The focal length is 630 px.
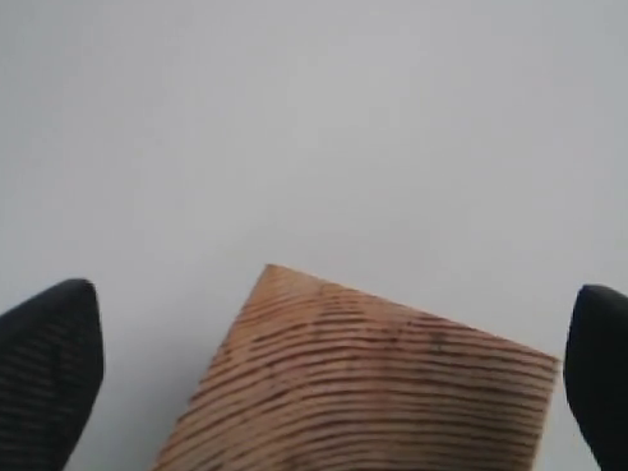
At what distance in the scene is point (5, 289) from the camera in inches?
10.83

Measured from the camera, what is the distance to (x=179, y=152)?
11.87 inches

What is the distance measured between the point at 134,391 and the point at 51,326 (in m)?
0.147

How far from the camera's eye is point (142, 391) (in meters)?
0.241

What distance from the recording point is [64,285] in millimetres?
116

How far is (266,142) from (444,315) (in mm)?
119

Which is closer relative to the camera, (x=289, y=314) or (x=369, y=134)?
(x=289, y=314)

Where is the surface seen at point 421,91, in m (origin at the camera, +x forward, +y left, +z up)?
(0.297, -0.052, 0.069)

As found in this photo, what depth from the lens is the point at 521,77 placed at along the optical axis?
0.291m

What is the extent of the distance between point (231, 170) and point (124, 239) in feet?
0.183

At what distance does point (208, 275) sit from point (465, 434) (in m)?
0.146

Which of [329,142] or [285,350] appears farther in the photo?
[329,142]

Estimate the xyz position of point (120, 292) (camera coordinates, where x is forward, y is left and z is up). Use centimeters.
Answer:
(26.5, 8.0, -2.3)

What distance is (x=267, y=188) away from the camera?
0.281m

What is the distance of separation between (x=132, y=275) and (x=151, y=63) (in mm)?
133

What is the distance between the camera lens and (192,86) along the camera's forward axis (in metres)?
0.325

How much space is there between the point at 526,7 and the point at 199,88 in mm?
174

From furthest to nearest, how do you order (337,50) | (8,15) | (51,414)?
1. (8,15)
2. (337,50)
3. (51,414)

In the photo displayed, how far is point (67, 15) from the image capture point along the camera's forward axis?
377 millimetres

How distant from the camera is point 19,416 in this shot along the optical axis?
96 millimetres

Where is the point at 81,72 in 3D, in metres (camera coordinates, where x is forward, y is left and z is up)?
(0.346, 0.129, 0.090)

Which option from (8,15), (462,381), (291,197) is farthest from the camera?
(8,15)

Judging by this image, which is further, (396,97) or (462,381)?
(396,97)
